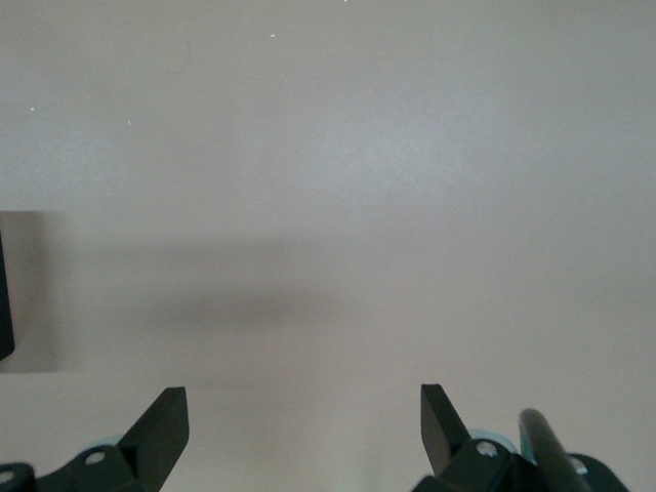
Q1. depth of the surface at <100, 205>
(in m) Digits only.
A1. 0.586

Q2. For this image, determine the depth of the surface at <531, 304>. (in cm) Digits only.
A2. 61.9

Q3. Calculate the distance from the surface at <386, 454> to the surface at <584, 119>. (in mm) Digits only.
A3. 606

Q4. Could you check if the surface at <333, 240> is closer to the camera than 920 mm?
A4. yep

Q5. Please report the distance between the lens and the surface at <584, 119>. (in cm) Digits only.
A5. 57.9

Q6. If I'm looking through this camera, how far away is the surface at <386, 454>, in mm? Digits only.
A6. 653

